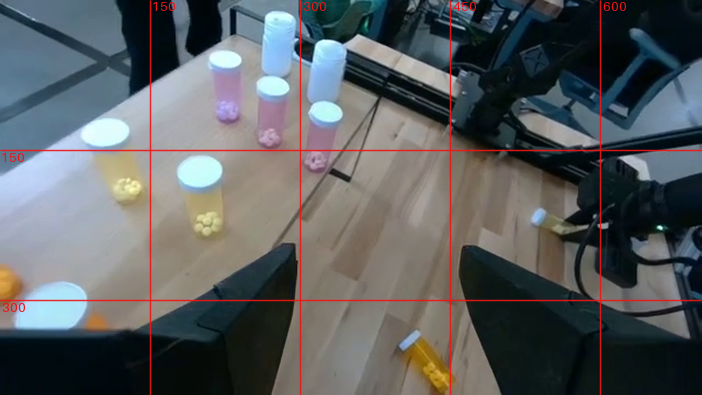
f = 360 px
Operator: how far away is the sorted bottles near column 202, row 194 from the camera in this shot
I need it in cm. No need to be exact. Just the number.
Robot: 22
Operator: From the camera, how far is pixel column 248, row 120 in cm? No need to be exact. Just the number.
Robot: 34
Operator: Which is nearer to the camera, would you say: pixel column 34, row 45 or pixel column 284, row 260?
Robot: pixel column 284, row 260
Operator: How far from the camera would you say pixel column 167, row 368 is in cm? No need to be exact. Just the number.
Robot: 4
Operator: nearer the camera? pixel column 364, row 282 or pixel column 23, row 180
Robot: pixel column 23, row 180
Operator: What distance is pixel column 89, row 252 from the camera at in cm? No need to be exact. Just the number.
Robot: 23
